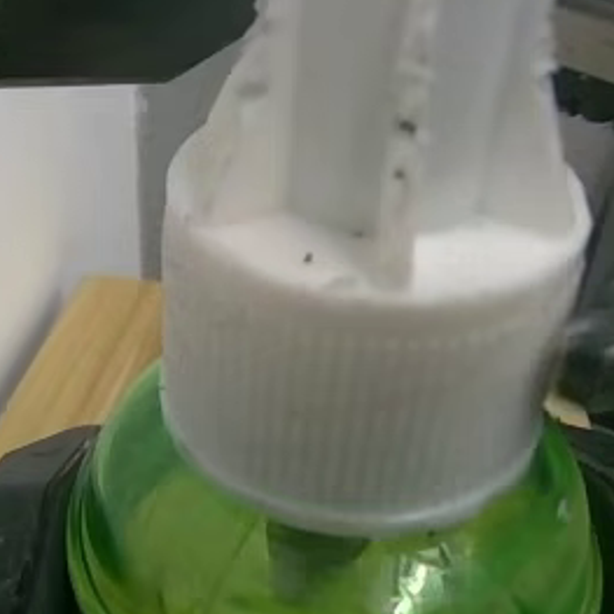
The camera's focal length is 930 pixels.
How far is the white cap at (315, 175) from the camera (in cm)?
5.8
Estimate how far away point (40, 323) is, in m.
0.564
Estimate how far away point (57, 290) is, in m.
0.584
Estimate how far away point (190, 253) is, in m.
0.057
